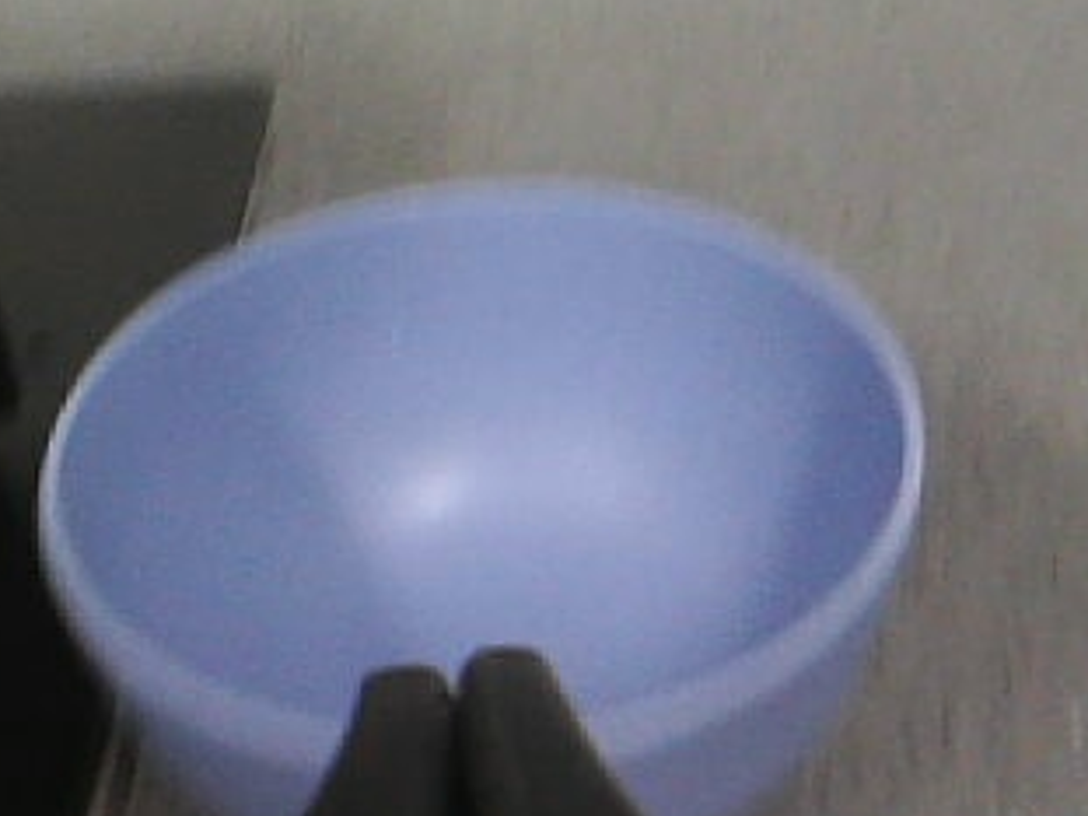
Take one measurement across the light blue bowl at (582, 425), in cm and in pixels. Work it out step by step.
Actual size ~ 14.2 cm
Edges: (40, 509), (914, 517)
Apparent size = sqrt((914 - 40)**2 + (517 - 509)**2) = 874 px
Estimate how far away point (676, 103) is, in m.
0.539
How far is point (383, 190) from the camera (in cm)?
51.2
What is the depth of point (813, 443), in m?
0.320
